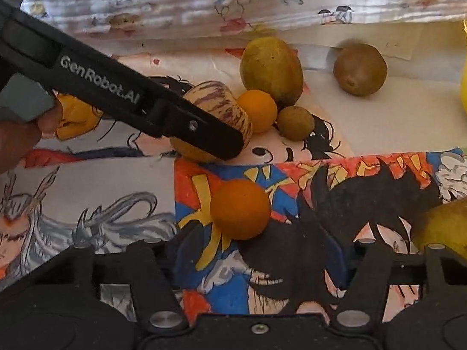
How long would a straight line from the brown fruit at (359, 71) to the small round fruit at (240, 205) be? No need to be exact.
Approximately 204 mm.
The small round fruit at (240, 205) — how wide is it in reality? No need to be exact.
Approximately 33 mm.
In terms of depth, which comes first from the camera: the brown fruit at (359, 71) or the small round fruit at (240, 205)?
The small round fruit.
